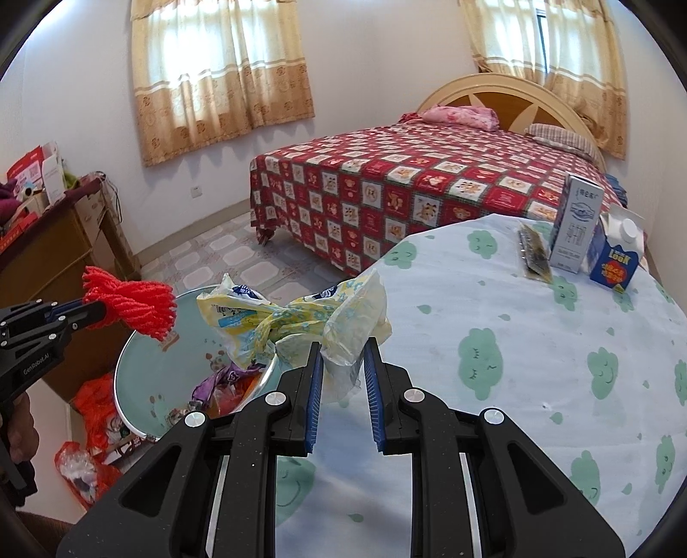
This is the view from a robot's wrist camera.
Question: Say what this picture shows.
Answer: A black gripper holds a crumpled plastic wrapper beside a mint-green bin in a bedroom.

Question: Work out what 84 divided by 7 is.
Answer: 84 divided by 7 is 12.

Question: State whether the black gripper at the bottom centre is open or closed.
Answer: Slightly open, gripping something

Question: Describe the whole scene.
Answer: The photo shows a bedroom with a bed under a red and white patterned cover, and light curtains on the windows. In front is a table with a white cloth printed with green smiling shapes, with a few boxes on it. A gripper holds a crumpled plastic wrapper near a mint-green bin, and another gripper on the left holds something red and stringy.

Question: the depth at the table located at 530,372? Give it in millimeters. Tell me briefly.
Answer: Estimated at 179 mm.

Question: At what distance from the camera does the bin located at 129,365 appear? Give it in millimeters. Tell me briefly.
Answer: About 246 mm from the camera.

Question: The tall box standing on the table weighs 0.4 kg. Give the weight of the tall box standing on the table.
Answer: 0.4 kg

